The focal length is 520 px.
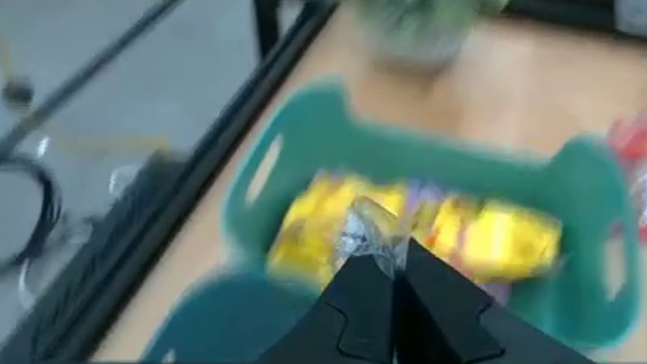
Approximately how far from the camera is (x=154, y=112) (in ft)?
5.509

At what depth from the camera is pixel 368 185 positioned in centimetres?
35.7

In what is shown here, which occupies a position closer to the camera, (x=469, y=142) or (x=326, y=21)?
(x=469, y=142)

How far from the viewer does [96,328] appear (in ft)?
0.965

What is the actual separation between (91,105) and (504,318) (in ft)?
6.027

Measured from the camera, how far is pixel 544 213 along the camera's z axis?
1.065 ft

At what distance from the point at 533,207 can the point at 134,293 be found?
25.6cm

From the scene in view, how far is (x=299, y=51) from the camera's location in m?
0.476

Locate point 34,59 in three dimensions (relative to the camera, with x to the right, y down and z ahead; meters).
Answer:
(-1.036, -0.441, 1.883)

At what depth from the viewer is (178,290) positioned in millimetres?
321

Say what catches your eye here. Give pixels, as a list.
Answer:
- small clear-wrapped sweet (361, 234)

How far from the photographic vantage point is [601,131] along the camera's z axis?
1.344 ft

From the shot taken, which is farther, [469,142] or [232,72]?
[232,72]

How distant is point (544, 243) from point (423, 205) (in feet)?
0.253

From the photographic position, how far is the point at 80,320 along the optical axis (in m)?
0.293

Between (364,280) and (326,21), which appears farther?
(326,21)

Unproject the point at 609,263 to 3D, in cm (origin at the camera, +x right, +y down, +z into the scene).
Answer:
(15.1, 4.3, 26.4)

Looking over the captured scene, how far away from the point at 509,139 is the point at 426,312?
0.364 metres
